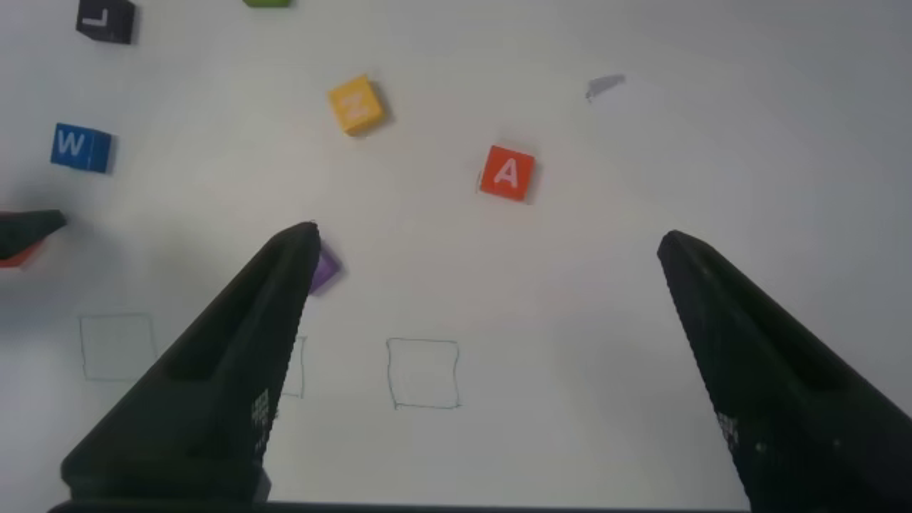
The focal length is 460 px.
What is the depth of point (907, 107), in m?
0.303
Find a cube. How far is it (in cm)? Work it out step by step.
Position in the image: (510, 164)
Opposite edges: (484, 167), (531, 180)
Size in the image = sqrt((531 - 484)^2 + (180 - 167)^2) = 49 px
Real size ≈ 3.2 cm
Distance = focal length * real size / size in the image = 460 * 3.2 / 49 = 30.0 cm
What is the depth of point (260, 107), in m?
0.331
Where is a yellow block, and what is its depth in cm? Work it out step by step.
Position in the image: (359, 113)
Opposite edges: (345, 84), (366, 126)
Size in the image = sqrt((366 - 345)^2 + (126 - 84)^2) = 47 px
Real size ≈ 3.2 cm
Distance = focal length * real size / size in the image = 460 * 3.2 / 47 = 31.3 cm
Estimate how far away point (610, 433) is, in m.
0.317
